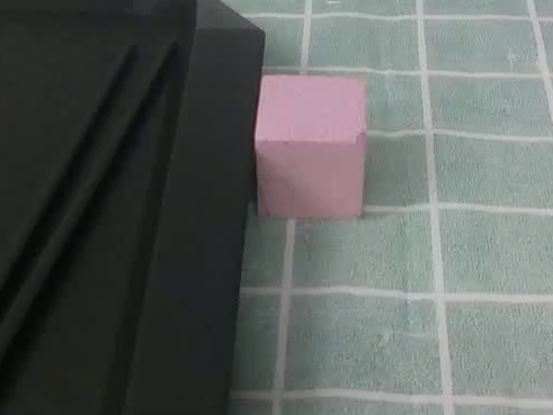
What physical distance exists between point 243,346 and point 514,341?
0.256ft

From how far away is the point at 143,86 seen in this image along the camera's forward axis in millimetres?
382

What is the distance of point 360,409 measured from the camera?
27.6 centimetres

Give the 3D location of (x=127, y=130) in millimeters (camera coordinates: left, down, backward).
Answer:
(53, -27, -366)

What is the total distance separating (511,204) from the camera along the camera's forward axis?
33.5cm

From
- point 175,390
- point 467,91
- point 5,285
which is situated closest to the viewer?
point 175,390

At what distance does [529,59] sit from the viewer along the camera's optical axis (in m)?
0.40

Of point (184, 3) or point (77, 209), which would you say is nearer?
point (77, 209)

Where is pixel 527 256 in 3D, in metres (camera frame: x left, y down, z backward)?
(-0.079, 0.015, -0.317)

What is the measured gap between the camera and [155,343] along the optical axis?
263 mm

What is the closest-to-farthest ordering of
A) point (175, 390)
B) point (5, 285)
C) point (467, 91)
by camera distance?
point (175, 390)
point (5, 285)
point (467, 91)

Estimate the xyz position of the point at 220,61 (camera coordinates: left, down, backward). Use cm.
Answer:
(2.0, -5.1, -36.1)

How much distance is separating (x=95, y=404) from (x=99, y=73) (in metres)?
0.16

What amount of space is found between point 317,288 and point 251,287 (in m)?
0.02

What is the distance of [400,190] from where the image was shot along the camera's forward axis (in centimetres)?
34.3

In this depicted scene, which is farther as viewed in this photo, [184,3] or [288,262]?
[184,3]

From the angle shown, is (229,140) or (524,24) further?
(524,24)

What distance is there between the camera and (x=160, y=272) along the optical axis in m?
0.28

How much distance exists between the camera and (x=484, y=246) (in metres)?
0.32

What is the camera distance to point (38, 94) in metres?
0.39

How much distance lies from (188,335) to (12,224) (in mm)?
96

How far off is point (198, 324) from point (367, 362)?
0.171 ft

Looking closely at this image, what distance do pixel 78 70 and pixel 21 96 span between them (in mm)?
25
